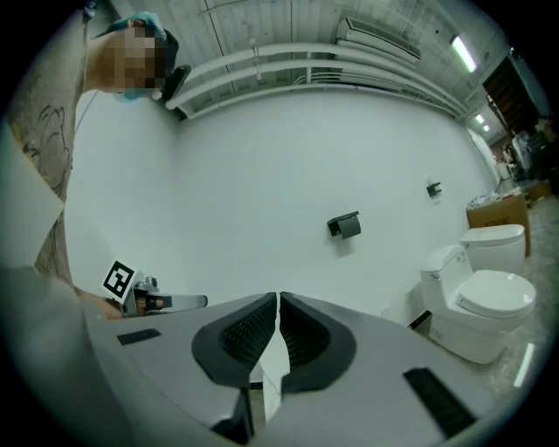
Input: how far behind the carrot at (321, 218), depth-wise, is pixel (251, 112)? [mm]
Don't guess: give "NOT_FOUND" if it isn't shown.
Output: NOT_FOUND
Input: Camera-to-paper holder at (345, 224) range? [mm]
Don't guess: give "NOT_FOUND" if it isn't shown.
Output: approximately 690 mm
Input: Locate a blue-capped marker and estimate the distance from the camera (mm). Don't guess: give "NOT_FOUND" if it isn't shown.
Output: NOT_FOUND
